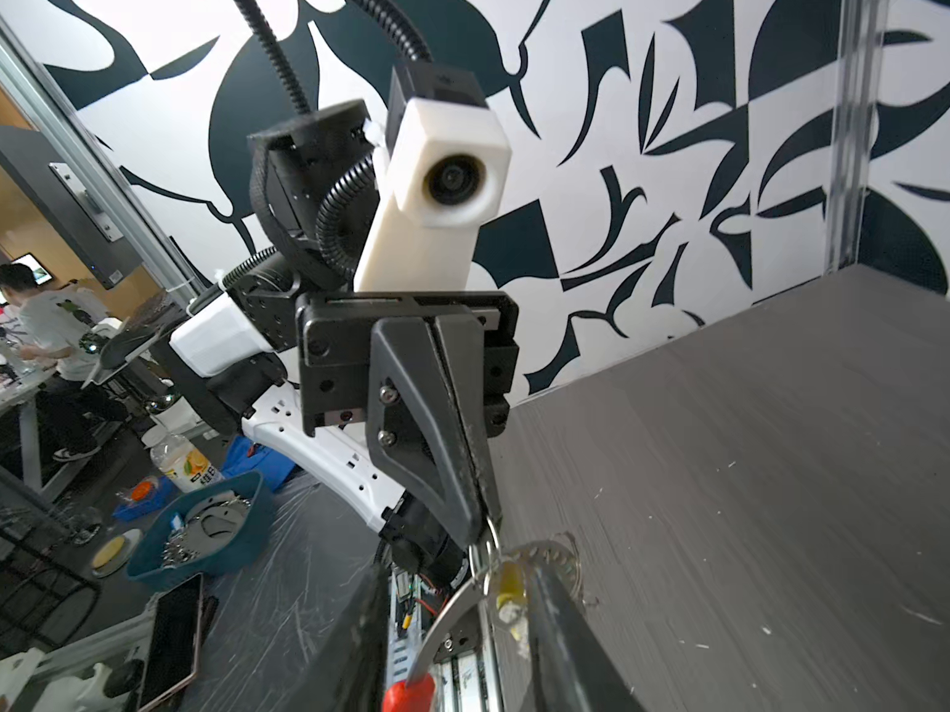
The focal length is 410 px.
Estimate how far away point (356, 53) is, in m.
0.535
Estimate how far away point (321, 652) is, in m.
0.068
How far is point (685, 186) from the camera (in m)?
0.663
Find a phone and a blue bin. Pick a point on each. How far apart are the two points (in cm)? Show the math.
Phone: pixel (172, 659), depth ≈ 57.8 cm
Blue bin: pixel (238, 554), depth ≈ 68.1 cm
Difference across the image ≈ 9.8 cm
Depth difference = 68.1 - 57.8 = 10.3 cm
Total distance = √(difference across the image² + depth difference²) = √(9.8² + 10.3²) = 14.2 cm
